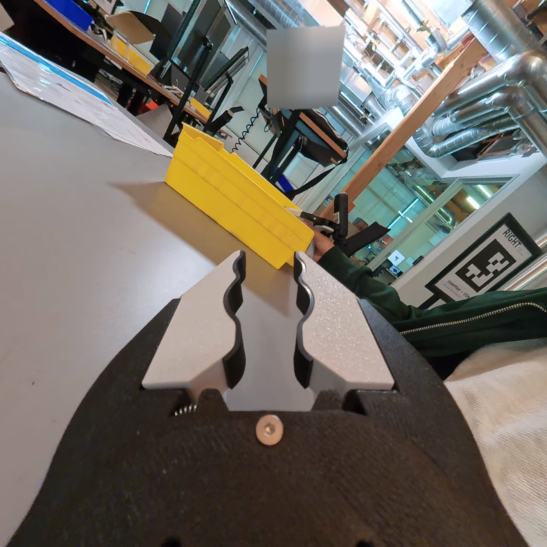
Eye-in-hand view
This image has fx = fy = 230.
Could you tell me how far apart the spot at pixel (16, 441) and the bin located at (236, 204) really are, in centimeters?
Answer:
37.4 centimeters.
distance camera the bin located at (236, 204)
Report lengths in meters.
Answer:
0.412 meters.
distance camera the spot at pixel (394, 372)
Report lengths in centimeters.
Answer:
6.6 centimeters.
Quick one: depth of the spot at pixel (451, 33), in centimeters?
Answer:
228.7 centimeters.
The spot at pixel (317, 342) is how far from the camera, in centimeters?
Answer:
7.5 centimeters.
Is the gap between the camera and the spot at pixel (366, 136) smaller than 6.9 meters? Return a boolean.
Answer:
True
